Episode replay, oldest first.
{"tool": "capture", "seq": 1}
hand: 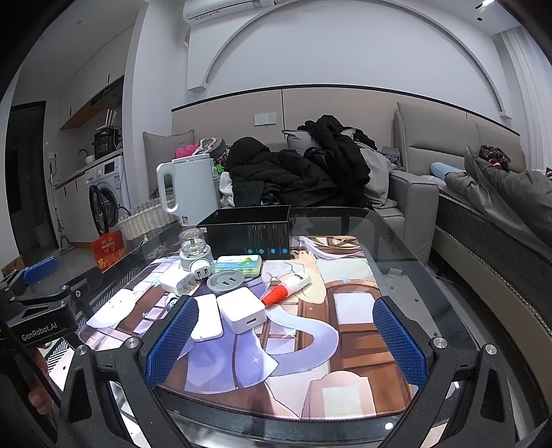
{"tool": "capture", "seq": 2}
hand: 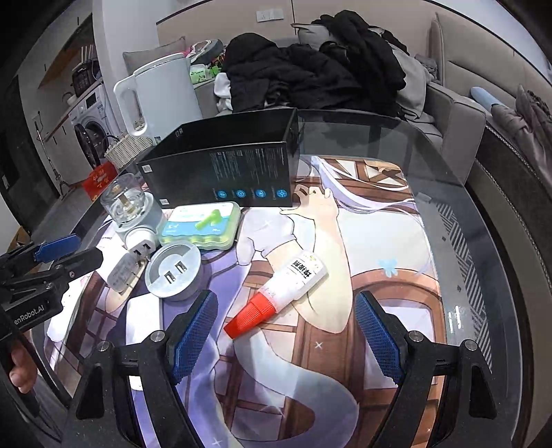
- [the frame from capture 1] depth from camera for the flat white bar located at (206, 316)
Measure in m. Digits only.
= 0.241
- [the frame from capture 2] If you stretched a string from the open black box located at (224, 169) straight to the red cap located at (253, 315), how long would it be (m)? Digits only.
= 0.134
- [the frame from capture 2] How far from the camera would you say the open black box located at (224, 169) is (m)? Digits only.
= 0.188
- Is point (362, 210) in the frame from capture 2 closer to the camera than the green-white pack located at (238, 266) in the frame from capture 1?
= Yep
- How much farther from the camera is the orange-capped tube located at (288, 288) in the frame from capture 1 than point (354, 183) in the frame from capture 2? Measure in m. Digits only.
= 0.043
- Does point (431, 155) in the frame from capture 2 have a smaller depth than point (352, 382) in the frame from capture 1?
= Nope
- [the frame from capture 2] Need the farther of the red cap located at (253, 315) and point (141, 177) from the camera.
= point (141, 177)
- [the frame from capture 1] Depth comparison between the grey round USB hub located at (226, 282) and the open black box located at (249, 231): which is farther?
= open black box
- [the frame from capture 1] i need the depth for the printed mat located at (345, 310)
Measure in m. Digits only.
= 0.249
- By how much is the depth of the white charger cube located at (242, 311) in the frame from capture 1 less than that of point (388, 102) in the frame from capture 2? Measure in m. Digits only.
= 0.368
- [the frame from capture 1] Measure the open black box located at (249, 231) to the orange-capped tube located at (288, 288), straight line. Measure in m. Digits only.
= 0.138
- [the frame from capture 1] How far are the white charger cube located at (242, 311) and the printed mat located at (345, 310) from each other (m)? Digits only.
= 0.126
